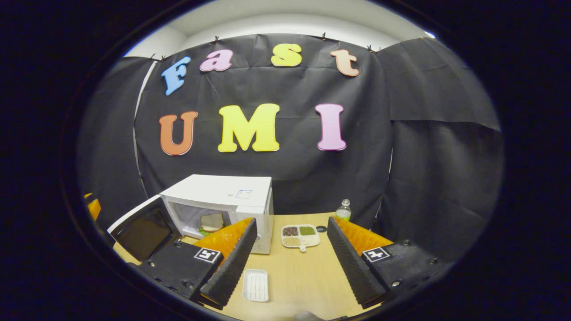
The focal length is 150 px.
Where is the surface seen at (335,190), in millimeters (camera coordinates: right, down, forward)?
(295, 184, 838)

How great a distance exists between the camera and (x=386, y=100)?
0.70 metres

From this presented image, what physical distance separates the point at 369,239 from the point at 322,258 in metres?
0.45

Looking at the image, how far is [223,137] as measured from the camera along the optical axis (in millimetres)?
766

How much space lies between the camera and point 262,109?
2.486 feet

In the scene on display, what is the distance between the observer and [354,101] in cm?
71.6

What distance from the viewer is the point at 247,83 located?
707 mm

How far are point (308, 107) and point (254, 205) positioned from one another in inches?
26.03

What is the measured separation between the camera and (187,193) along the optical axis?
42.3 centimetres

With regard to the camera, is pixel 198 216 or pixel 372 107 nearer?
pixel 198 216

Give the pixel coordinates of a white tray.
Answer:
(256, 286)

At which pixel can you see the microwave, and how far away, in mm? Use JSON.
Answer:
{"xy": [222, 209], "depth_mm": 382}

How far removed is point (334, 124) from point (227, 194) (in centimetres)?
67.9

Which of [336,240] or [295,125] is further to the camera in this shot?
[295,125]

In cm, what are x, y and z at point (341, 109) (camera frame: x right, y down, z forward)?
(31.3, -35.9, 74.2)

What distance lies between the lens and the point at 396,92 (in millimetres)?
608

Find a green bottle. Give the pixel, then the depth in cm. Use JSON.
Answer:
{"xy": [342, 213], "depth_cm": 46.9}

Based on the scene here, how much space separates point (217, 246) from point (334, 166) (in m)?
0.80

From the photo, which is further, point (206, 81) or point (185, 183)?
point (206, 81)

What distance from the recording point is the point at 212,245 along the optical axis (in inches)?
3.09

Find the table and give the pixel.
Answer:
(303,276)
